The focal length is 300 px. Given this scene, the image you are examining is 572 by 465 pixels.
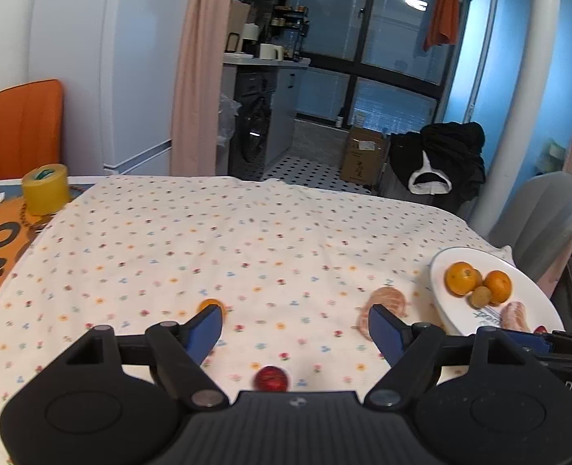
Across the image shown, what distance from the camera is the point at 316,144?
9.039 ft

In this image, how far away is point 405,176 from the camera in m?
1.150

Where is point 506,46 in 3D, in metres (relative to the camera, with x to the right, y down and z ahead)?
(1.241, -1.077, 1.134)

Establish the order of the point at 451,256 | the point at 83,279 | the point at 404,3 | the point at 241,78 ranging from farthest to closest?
the point at 404,3 > the point at 241,78 > the point at 451,256 > the point at 83,279

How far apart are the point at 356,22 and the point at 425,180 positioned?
1.984 m

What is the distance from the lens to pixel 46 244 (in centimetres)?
27.5

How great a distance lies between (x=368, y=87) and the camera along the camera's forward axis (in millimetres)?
2474

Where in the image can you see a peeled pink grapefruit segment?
(385, 302)

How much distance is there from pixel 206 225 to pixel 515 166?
1.275 m

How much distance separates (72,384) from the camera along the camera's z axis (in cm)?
5.3

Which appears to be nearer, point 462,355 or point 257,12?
point 462,355

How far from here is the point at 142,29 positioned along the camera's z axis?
0.707 m

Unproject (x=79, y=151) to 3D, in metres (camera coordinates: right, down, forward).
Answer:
(-0.693, -0.271, 0.815)

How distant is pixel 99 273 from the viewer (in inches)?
10.77

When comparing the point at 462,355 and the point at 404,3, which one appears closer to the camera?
the point at 462,355

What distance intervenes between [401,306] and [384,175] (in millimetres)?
1110

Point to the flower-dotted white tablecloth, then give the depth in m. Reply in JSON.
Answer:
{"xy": [218, 251], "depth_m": 0.334}

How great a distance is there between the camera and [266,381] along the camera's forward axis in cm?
19.7

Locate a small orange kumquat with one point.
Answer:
(210,304)

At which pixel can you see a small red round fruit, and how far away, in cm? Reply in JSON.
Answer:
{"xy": [271, 379], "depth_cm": 19.8}

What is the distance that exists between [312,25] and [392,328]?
2975 millimetres

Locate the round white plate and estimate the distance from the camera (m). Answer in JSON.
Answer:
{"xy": [438, 291], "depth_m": 0.289}
